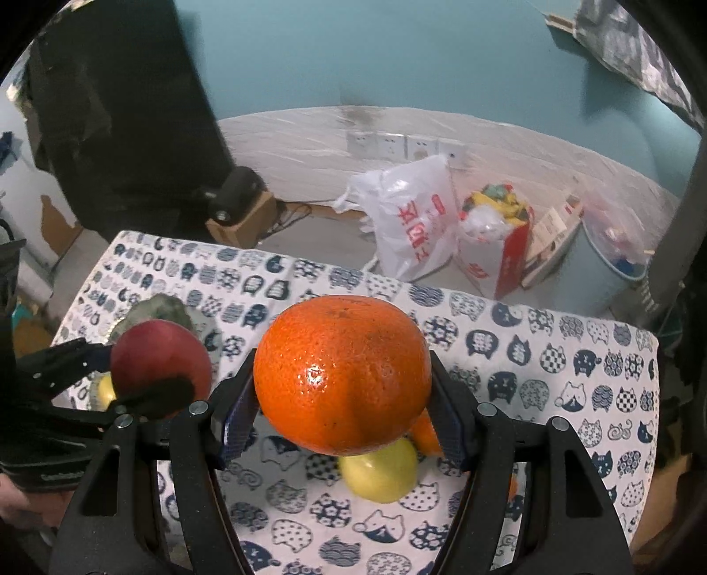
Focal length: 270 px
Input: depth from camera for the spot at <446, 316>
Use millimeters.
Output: 294
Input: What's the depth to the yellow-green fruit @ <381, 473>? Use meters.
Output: 0.181
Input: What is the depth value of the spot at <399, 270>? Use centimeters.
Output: 71.9
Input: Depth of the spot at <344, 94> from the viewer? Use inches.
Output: 23.8
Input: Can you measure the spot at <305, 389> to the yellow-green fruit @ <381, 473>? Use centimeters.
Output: 16.5
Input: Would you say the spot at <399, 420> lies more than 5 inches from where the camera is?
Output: No
